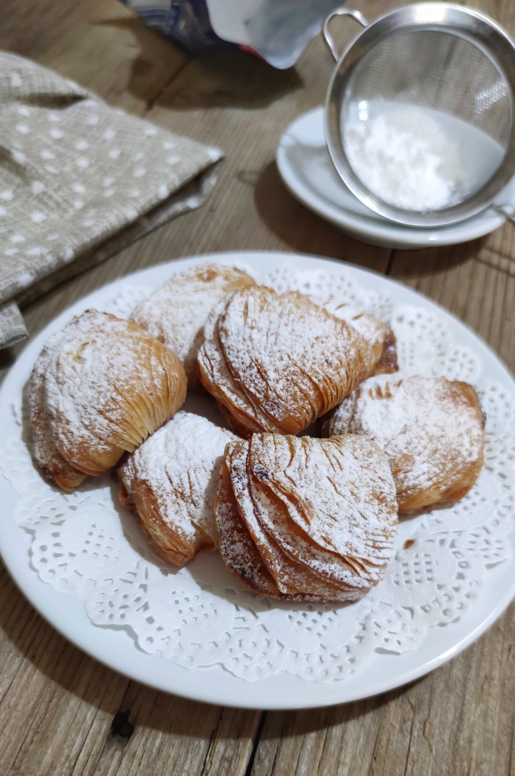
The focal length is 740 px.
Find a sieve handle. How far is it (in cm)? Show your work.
Location: (331, 18)
Endpoints: (326, 45), (354, 11)
Apparent span = √((354 - 326)² + (45 - 11)²) = 44 px
Real span ≈ 2.8 cm
Depth = focal length · real span / apparent span = 740 · 2.8 / 44 = 47.1 cm
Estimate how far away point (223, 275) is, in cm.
39.1
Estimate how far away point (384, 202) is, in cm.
47.9
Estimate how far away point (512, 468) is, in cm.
35.7
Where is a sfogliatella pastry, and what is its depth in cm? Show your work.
Location: (279, 360)
Endpoints: (199, 354), (374, 368)
Apparent span = √((374 - 199)² + (368 - 354)²) = 176 px
Real span ≈ 8.3 cm
Depth = focal length · real span / apparent span = 740 · 8.3 / 176 = 34.9 cm
